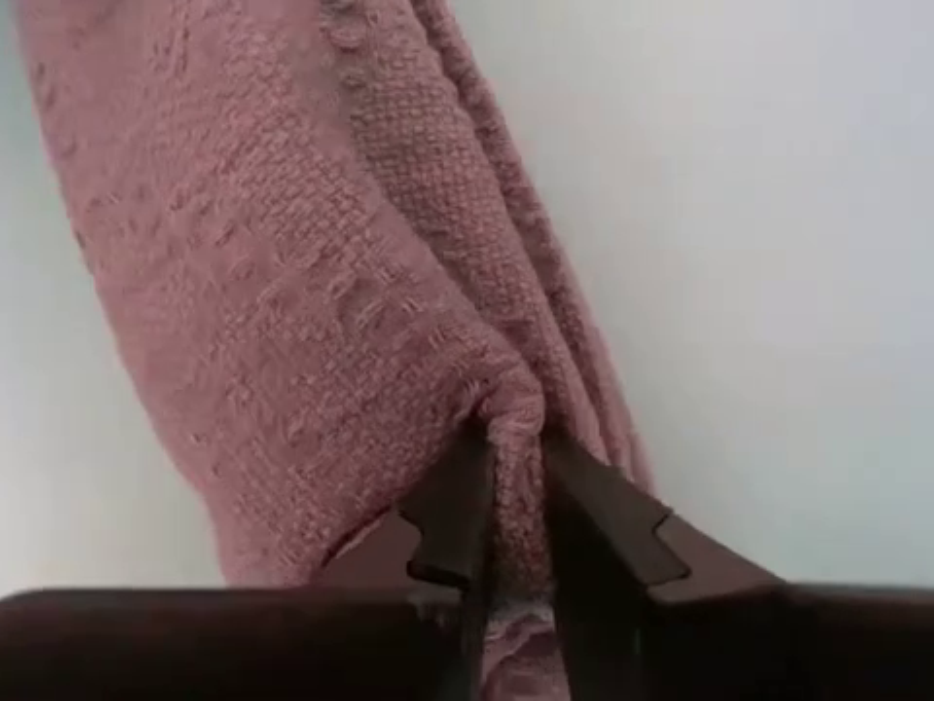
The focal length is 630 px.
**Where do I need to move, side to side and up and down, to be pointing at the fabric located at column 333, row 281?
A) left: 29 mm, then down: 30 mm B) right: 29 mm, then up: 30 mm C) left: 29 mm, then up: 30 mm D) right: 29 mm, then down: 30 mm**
C

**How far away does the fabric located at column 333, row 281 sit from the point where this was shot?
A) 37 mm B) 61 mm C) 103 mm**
C

